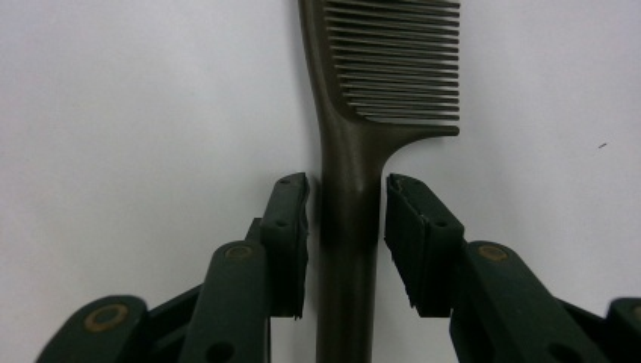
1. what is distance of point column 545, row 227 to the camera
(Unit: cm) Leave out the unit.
12.2
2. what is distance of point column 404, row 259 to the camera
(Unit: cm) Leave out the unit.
7.9
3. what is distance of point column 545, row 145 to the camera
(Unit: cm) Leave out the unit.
11.6
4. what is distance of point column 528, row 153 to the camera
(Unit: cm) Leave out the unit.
11.6
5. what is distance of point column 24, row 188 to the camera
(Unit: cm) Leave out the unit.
10.0
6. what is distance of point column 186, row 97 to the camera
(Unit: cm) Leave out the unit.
10.1
